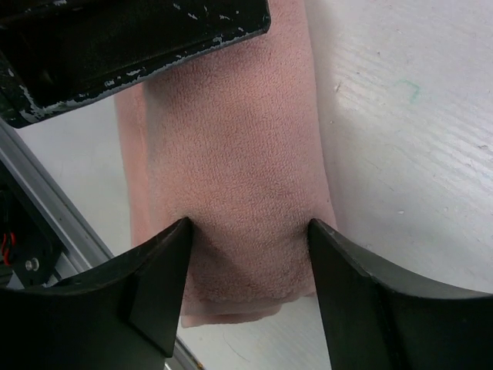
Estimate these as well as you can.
The horizontal offset in the image from the tool tip to the pink towel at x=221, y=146 is 1.2 cm left.
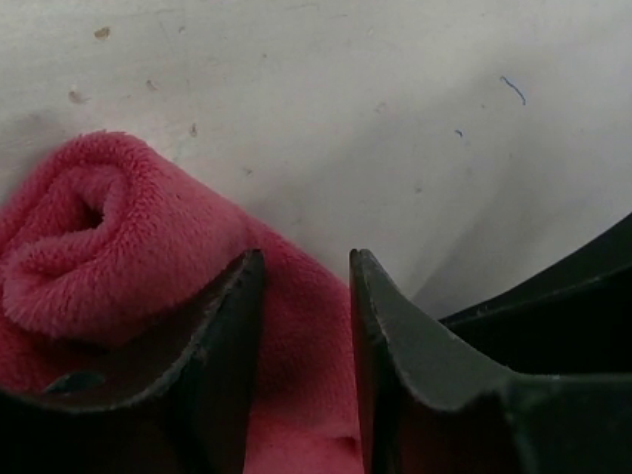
The horizontal offset in the image from the tool tip to the red cloth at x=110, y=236 is 3.7 cm left.
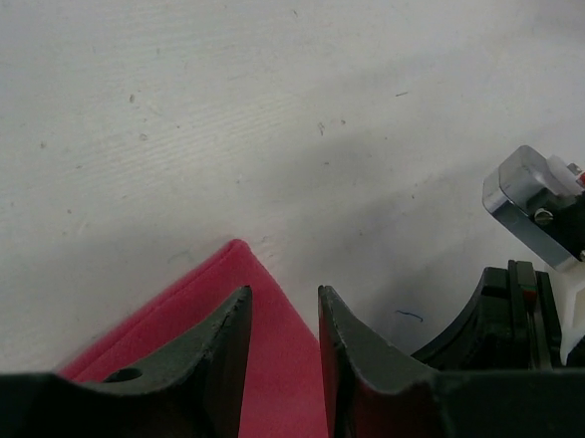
The horizontal offset in the image from the tool tip to the red cloth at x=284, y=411 is 0.4 cm left.
